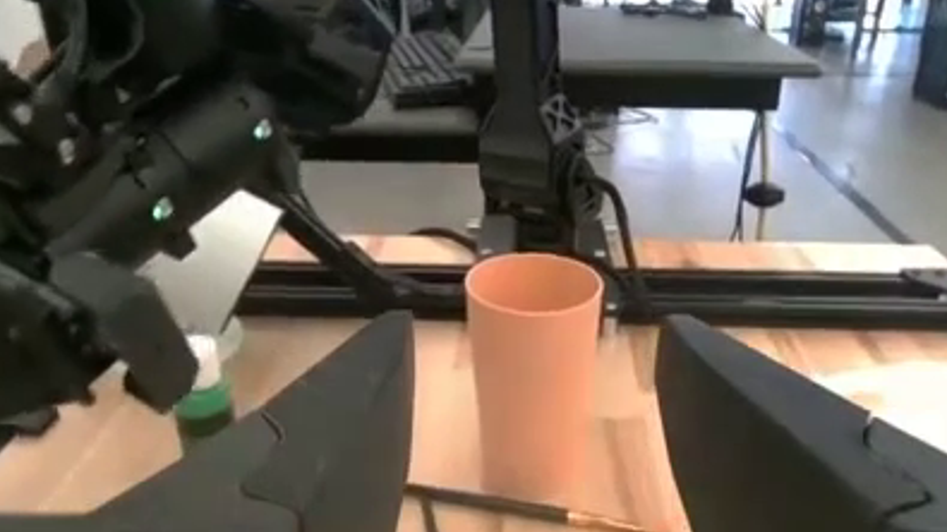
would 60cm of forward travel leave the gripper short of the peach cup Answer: No
